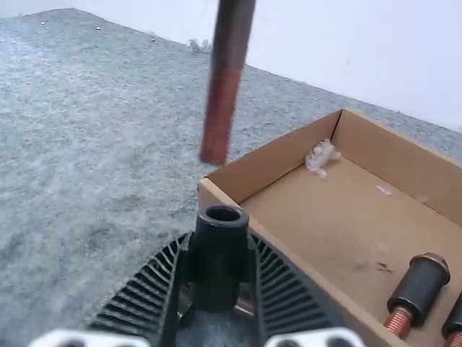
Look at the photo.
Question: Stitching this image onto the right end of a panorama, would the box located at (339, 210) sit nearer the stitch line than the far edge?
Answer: No

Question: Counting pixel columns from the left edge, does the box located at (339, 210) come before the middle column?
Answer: No

